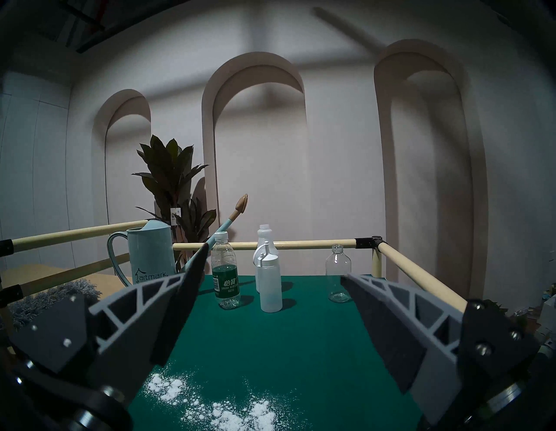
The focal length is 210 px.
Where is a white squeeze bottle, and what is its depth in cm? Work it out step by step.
Location: (267, 264)
Edge pixels: (263, 244), (274, 312)
Size in pixels = √((274 − 263)² + (312 − 244)²) = 69 px
Actual size ≈ 15.7 cm
Depth = focal length × actual size / size in pixels = 210 × 15.7 / 69 = 47.8 cm
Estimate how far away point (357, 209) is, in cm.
143.9
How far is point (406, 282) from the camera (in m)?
1.576
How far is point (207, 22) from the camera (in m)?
1.537
